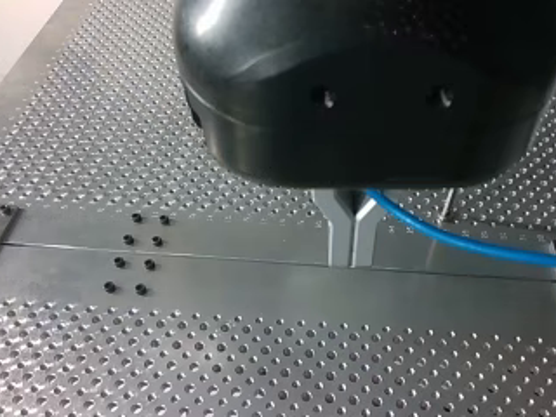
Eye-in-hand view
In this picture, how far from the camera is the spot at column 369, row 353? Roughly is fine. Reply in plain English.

That's 0.47 metres.

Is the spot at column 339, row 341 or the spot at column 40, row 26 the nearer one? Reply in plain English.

The spot at column 339, row 341, I think.

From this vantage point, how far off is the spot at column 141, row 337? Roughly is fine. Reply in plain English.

The depth is 0.49 metres.

